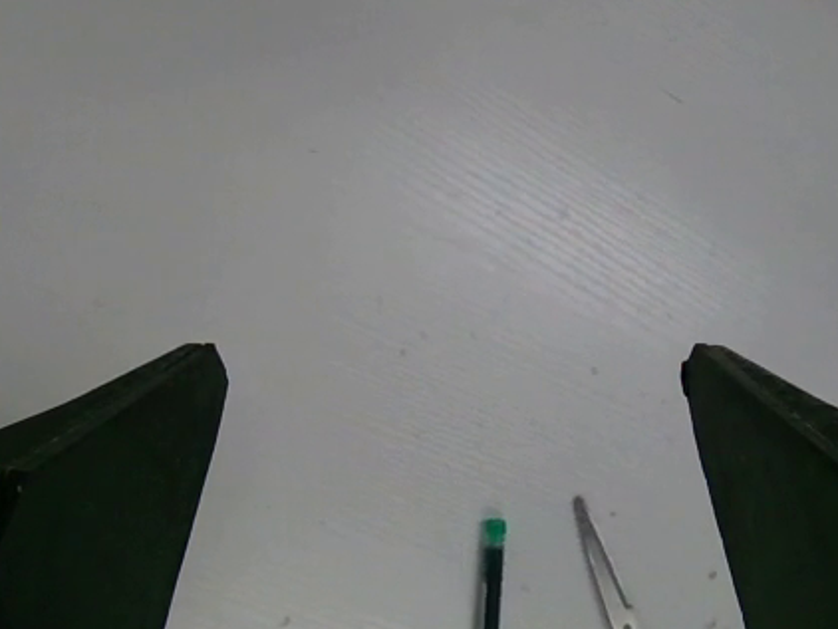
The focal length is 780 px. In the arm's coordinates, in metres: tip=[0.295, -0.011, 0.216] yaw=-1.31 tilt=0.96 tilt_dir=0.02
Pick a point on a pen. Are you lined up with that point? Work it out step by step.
Pen: pixel (493, 526)
Where the gripper would land if lowered vertically: (324, 328)
Offset right in the picture: about 0.078 m
Offset up in the picture: about -0.095 m
Picture right, in the arm's axes = (cos(yaw), sin(yaw)) = (cos(-1.31), sin(-1.31)) = (0.258, -0.966)
Picture up, in the arm's axes = (-sin(yaw), cos(yaw)) = (0.966, 0.258)
Move = offset right * picture right + offset up * picture up = 0.078 * (0.258, -0.966) + (-0.095) * (0.966, 0.258) = (-0.072, -0.100) m
Target = tip + move = (0.295, -0.011) + (-0.072, -0.100) = (0.223, -0.111) m
Distance to move = sqrt((-0.072)^2 + (-0.100)^2) = 0.123 m
Lined up (within 0.02 m)? 0.123 >= 0.02, so no
